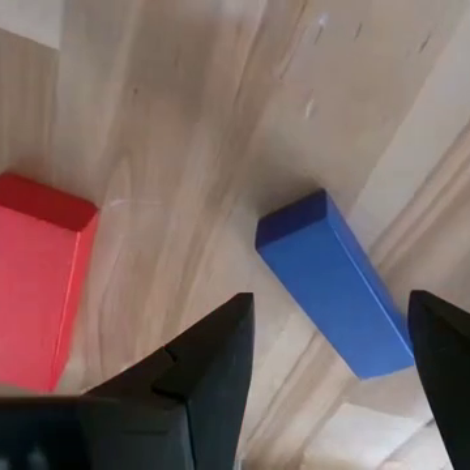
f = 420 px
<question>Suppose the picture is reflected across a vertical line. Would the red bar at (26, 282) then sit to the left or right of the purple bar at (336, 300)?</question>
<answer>right</answer>
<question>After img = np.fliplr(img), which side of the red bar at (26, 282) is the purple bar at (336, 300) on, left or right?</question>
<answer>left</answer>
